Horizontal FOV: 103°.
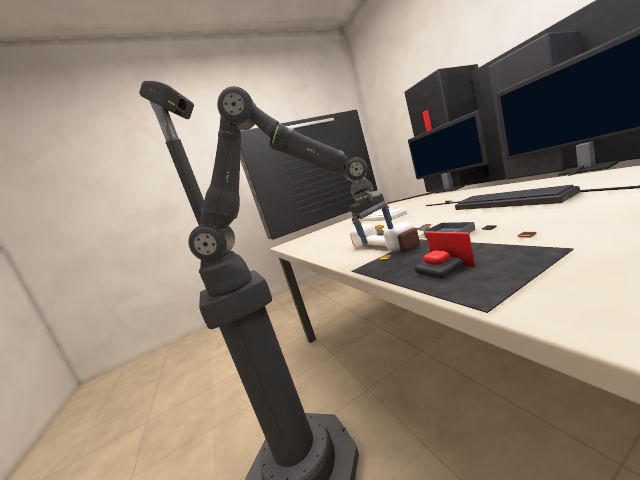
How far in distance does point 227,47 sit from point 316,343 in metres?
3.213

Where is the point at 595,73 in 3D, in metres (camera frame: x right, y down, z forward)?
(1.232, -0.745, 1.136)

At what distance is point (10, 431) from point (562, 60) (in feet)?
12.985

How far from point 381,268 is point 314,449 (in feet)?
2.530

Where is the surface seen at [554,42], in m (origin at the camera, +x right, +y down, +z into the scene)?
(1.188, -1.000, 1.286)

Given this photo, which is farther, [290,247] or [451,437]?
[290,247]

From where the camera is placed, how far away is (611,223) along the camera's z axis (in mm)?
640

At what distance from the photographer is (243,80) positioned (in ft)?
9.531

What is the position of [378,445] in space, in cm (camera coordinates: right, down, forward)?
(24.5, 86.0, 106.2)

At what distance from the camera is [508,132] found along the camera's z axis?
1.502 metres

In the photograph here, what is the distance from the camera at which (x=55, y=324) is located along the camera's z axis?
2.329 metres

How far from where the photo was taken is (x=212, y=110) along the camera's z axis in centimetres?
278.6

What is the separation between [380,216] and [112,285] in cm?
264.5

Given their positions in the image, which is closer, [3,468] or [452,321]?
[452,321]

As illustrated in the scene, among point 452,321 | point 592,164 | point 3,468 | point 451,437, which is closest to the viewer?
point 452,321

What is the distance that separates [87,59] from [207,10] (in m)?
1.192

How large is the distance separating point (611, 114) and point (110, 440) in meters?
3.193

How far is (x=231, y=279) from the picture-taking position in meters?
0.808

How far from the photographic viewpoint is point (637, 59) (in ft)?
3.373

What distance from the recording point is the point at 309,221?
239.1cm

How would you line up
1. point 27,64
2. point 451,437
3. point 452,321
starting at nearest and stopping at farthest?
point 452,321 < point 451,437 < point 27,64

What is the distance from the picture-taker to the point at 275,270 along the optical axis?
3169mm

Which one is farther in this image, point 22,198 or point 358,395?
point 22,198
